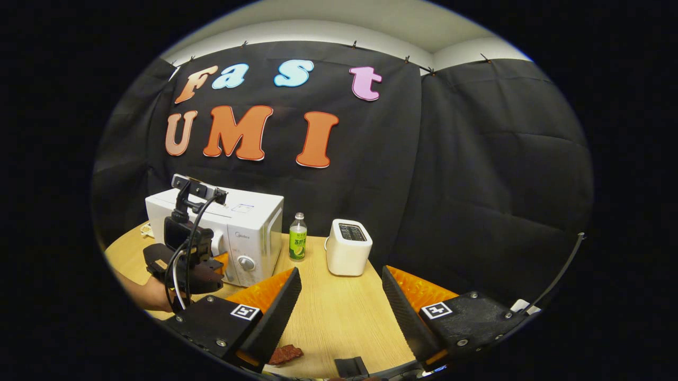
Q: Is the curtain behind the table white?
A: No, the curtain behind the table is black.
Q: Measure the spot located at (339, 312) to the small green-labelled bottle located at (299, 243), straight line.
A: around 31.3 cm
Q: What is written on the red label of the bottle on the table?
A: The bottle's label is green, not red.
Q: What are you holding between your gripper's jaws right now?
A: Nothing; the jaws are open and empty.
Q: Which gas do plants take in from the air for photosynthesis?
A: Carbon dioxide
